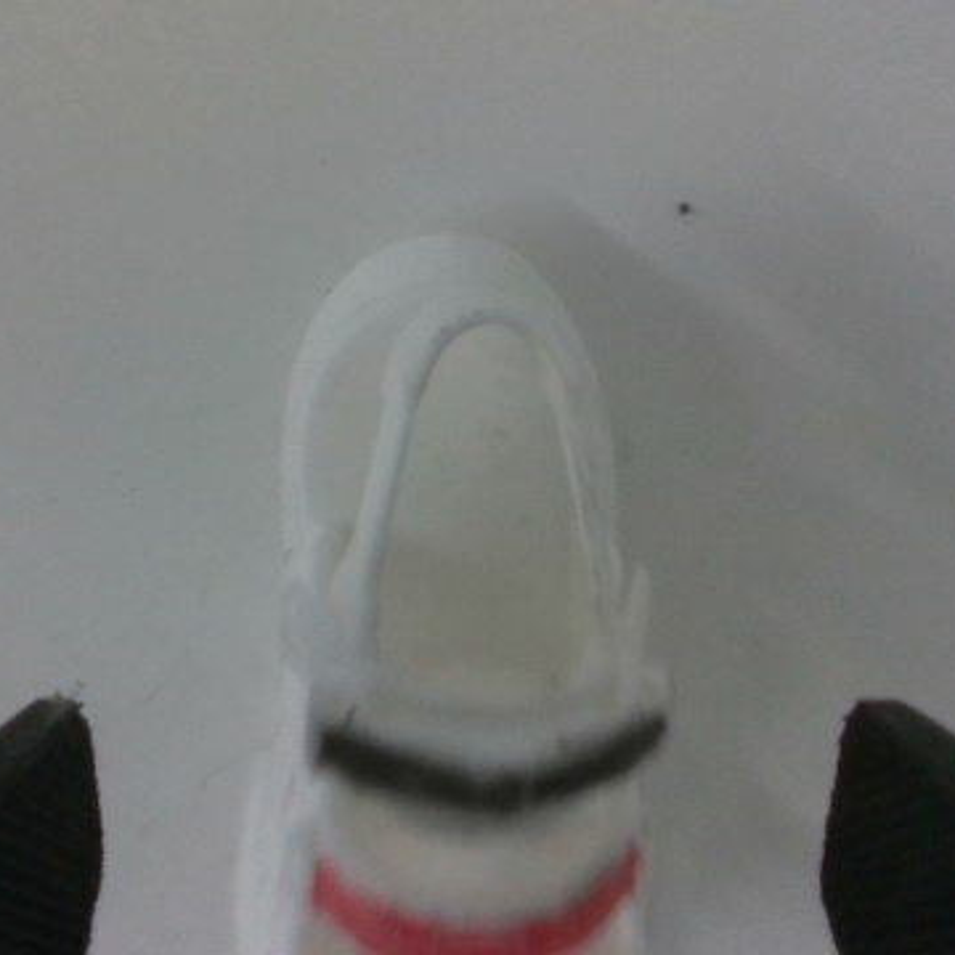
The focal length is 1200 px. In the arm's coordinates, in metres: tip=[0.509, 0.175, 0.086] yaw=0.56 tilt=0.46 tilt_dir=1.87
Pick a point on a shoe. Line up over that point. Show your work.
Shoe: at (462, 661)
Where the gripper would land: (394, 743)
Offset right in the image: about 0.011 m
Offset up in the image: about 0.011 m
Image right, in the arm's axes = (cos(yaw), sin(yaw)) = (cos(0.56), sin(0.56)) = (0.847, 0.531)
Image up, in the arm's axes = (-sin(yaw), cos(yaw)) = (-0.531, 0.847)
Move = offset right * image right + offset up * image up = 0.011 * (0.847, 0.531) + 0.011 * (-0.531, 0.847) = (0.003, 0.015) m
Target = tip + move = (0.509, 0.175) + (0.003, 0.015) = (0.512, 0.190) m
Distance to move = sqrt(0.003^2 + 0.015^2) = 0.015 m
Lined up before the move (within 0.02 m)? 0.015 < 0.02, so yes
